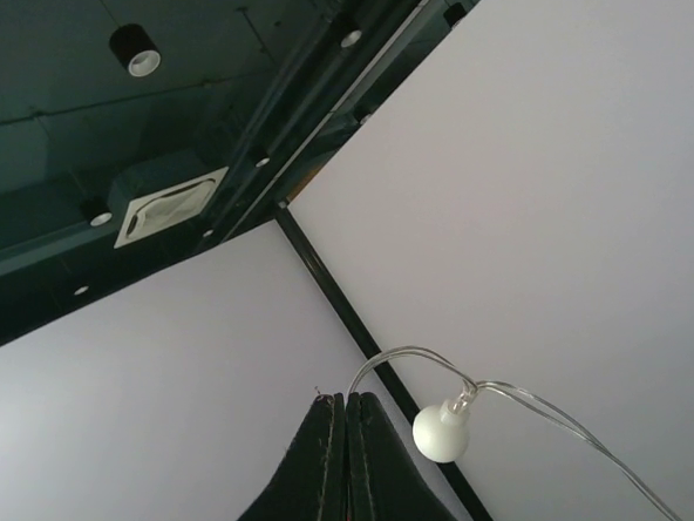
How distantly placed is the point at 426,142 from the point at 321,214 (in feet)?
1.068

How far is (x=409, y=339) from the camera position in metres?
1.006

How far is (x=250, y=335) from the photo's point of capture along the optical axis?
0.963 meters

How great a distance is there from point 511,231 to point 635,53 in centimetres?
29.1

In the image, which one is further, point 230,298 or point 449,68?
point 230,298

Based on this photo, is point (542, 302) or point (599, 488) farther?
point (599, 488)

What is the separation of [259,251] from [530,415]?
0.654 metres

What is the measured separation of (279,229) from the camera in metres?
1.101

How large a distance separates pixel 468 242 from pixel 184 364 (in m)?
0.575

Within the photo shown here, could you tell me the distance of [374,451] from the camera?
0.070 m

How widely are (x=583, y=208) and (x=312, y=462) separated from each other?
2.259 ft

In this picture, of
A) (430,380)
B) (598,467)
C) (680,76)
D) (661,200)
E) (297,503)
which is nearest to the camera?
(297,503)

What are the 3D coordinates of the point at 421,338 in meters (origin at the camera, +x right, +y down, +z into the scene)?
(0.157, 0.165, 0.979)

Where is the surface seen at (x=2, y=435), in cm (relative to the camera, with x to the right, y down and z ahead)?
(-53.4, 27.2, 69.1)

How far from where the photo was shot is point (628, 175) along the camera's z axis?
0.601 meters

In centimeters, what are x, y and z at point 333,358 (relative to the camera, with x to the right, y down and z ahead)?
(-3.1, 22.3, 105.0)

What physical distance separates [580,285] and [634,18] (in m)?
0.362

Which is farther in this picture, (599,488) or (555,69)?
(599,488)

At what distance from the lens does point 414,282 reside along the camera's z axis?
36.32 inches

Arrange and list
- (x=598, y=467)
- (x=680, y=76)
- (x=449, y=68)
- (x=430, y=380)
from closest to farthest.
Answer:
(x=680, y=76)
(x=449, y=68)
(x=598, y=467)
(x=430, y=380)

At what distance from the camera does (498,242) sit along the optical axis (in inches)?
30.07

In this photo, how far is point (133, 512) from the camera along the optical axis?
0.743 meters

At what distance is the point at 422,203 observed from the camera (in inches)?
32.70
